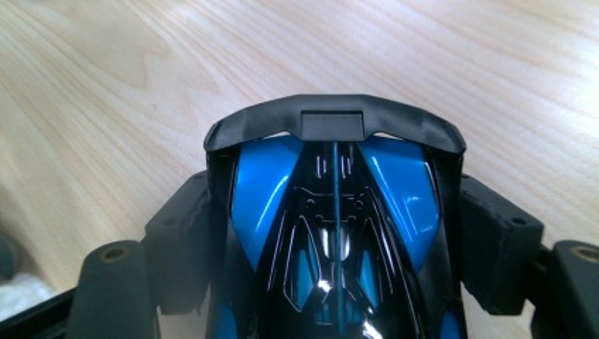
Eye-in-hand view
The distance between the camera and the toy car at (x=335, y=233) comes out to 68 millimeters.
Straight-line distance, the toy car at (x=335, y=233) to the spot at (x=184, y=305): 37 millimeters.
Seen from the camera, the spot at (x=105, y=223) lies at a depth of 118 millimeters.
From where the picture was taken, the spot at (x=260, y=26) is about 165 millimeters away.
